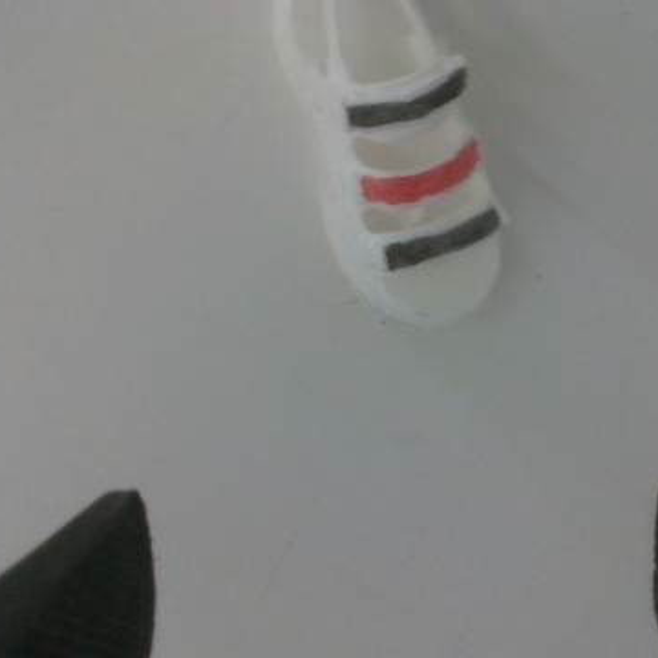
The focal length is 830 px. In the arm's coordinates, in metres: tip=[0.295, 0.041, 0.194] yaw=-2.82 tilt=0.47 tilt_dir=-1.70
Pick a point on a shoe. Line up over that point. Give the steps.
Shoe: pixel (415, 218)
Going straight down, the gripper lands at: (298, 435)
Offset right in the image: about 0.040 m
Offset up in the image: about 0.074 m
Image right, in the arm's axes = (cos(yaw), sin(yaw)) = (cos(-2.82), sin(-2.82)) = (-0.949, -0.316)
Image up, in the arm's axes = (-sin(yaw), cos(yaw)) = (0.316, -0.949)
Move = offset right * image right + offset up * image up = 0.040 * (-0.949, -0.316) + 0.074 * (0.316, -0.949) = (-0.015, -0.083) m
New position = tip + move = (0.295, 0.041) + (-0.015, -0.083) = (0.280, -0.042) m
Distance to move = sqrt((-0.015)^2 + (-0.083)^2) = 0.084 m
Already lined up (within 0.02 m)? 0.084 >= 0.02, so no
